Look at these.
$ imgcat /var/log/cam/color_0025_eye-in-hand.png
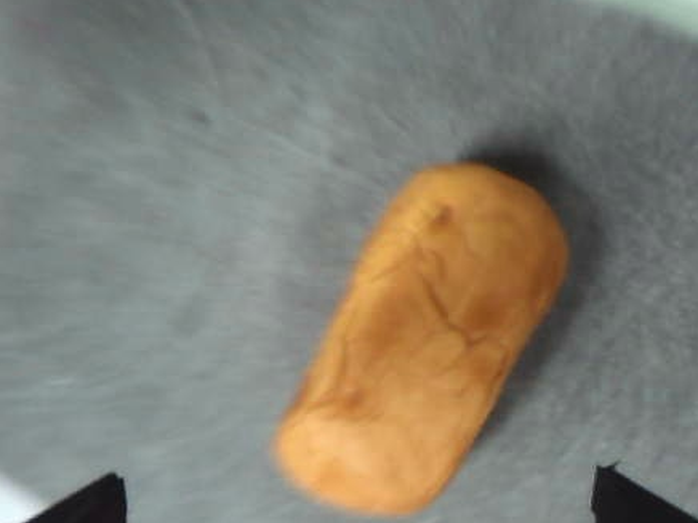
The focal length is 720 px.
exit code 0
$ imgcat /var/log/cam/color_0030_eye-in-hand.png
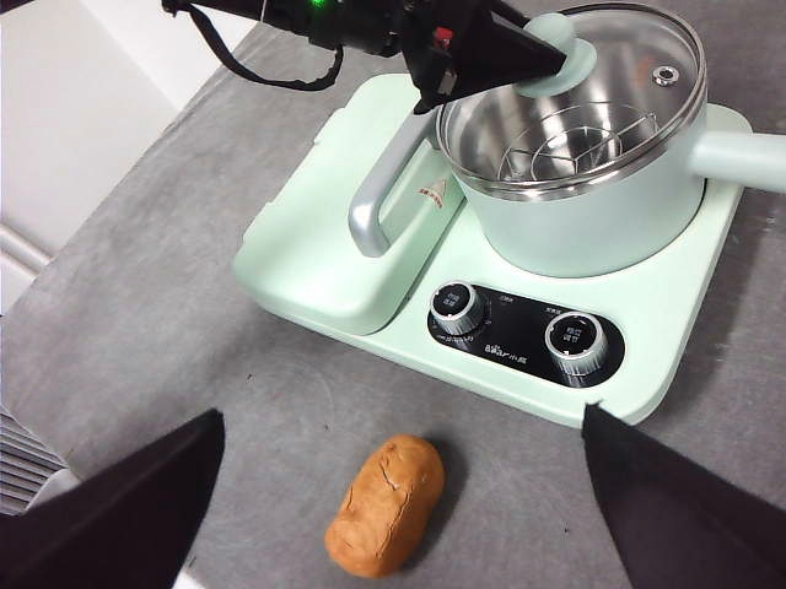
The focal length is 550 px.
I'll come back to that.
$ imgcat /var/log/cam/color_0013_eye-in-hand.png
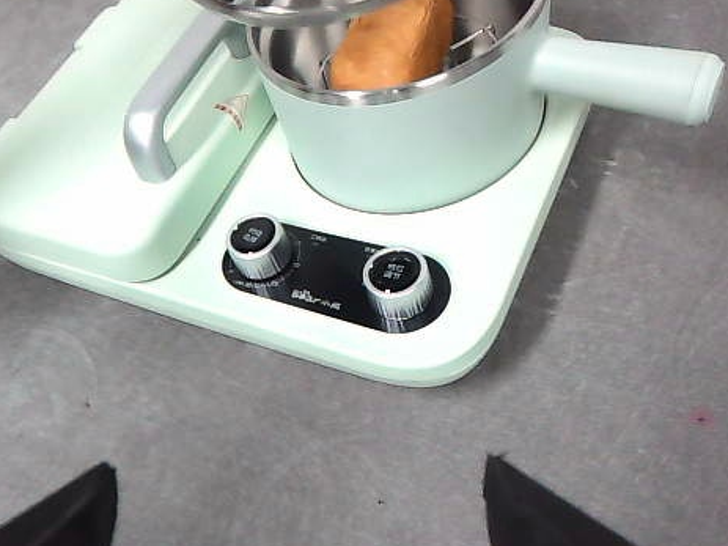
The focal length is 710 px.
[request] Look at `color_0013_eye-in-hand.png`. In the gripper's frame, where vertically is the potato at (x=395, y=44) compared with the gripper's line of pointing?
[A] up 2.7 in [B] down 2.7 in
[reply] A
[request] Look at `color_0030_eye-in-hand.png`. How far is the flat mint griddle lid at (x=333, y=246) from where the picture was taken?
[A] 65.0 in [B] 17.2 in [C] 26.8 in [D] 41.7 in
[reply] B
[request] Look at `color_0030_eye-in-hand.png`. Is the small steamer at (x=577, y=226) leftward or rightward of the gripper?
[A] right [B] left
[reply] A
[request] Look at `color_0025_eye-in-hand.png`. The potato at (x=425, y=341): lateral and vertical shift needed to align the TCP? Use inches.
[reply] Right 0.6 in, up 0.4 in
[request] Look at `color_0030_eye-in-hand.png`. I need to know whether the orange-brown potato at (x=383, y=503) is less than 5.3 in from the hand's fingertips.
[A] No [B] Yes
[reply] A
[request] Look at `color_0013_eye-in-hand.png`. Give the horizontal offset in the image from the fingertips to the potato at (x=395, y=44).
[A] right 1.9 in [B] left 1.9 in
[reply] A
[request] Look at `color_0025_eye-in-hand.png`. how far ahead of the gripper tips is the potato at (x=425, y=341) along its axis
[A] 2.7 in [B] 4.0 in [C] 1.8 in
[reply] C
